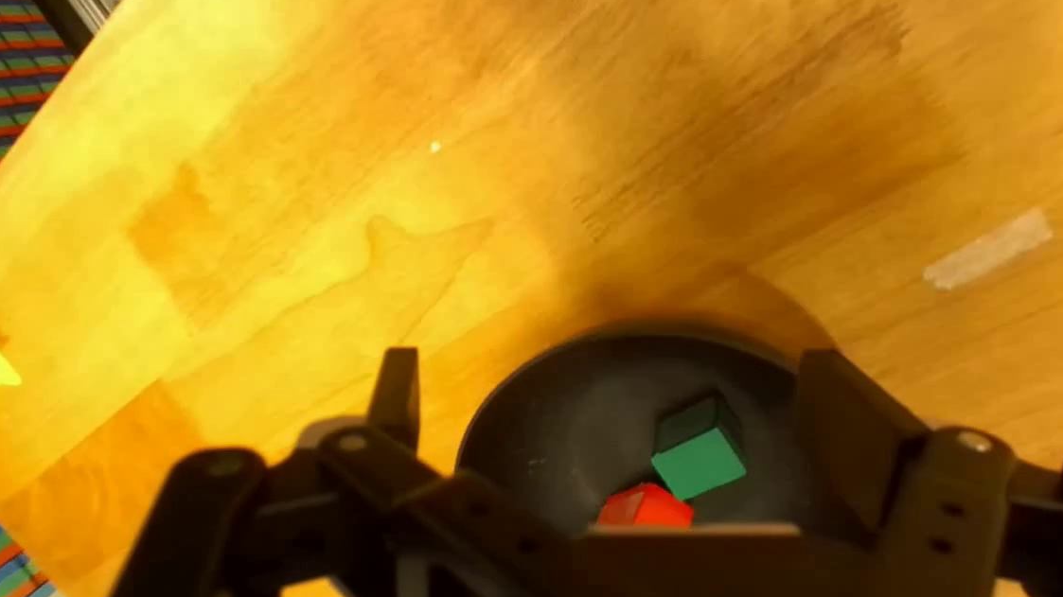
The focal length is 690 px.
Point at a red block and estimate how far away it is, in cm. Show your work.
Position in the image: (648, 506)
Opposite edges: (604, 505), (688, 505)
Size in the image = 688 - 604 = 84 px
True size ≈ 4.0 cm
Distance from the camera = focal length × true size / size in the image = 690 × 4.0 / 84 = 32.9 cm
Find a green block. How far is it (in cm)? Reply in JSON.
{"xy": [698, 463], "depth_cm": 28.5}
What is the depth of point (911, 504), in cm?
9.3
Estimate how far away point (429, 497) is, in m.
0.09
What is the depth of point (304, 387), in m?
0.38
